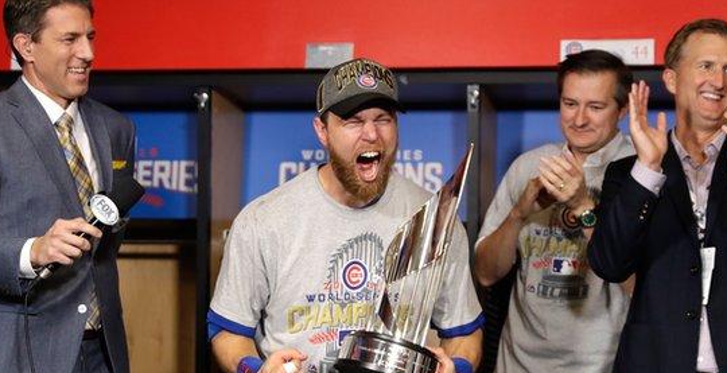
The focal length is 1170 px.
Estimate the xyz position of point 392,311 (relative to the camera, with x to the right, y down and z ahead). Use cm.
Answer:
(5, 23, 212)

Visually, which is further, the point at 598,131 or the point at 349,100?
the point at 598,131

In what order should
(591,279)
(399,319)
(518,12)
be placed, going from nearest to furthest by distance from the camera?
(399,319) < (591,279) < (518,12)

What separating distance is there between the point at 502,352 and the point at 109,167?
1144 millimetres

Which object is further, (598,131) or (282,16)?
(282,16)

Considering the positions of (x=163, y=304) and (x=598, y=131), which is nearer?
(x=598, y=131)

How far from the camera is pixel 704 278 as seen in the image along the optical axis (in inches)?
93.6

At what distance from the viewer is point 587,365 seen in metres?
2.90

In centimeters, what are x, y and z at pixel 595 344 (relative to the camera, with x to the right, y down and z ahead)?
(57, 39, 290)

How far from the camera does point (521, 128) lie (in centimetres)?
367

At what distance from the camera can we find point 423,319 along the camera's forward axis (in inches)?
83.9

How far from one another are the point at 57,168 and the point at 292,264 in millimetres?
548

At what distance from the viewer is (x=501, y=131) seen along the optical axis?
368 cm

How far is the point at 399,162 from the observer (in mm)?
3780

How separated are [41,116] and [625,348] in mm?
1333

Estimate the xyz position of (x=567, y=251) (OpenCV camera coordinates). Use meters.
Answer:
(0.51, 0.16, 2.95)

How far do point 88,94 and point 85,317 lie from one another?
1.33m

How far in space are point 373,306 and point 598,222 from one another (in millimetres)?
529

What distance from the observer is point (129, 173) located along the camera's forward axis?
267 centimetres

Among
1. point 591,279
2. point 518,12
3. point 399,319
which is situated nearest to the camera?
point 399,319

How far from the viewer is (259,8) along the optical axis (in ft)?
11.8

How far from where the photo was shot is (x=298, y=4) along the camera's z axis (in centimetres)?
359

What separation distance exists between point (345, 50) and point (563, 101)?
0.78 m
